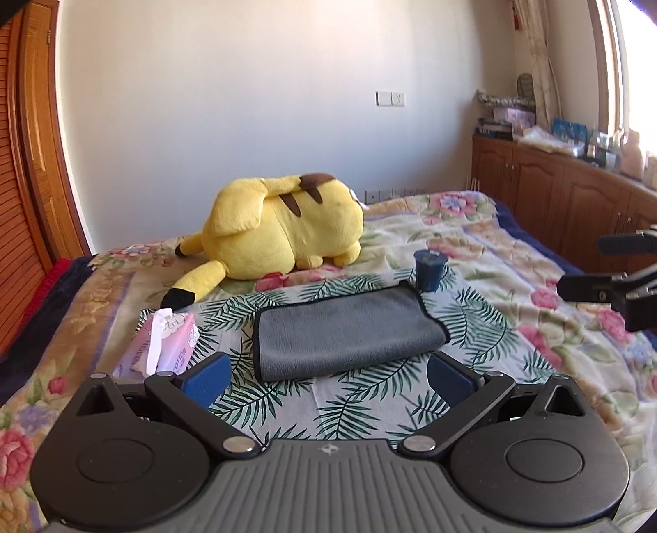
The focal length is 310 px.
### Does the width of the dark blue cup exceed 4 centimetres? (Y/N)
Y

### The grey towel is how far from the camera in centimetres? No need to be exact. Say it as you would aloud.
forty-seven centimetres

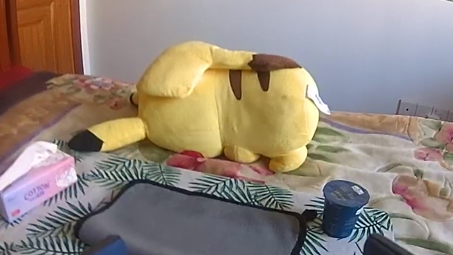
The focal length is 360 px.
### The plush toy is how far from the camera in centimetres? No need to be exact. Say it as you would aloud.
seventy centimetres

